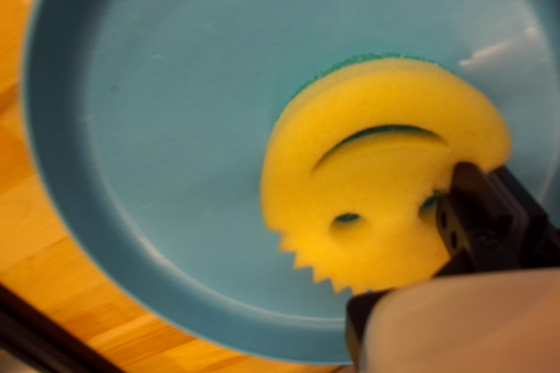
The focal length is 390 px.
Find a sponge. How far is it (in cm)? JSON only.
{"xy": [378, 127], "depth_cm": 14.8}
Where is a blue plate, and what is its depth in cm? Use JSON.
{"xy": [161, 79], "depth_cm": 16.6}
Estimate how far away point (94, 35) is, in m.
0.15
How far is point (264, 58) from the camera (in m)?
0.16
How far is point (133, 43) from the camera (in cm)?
15.8
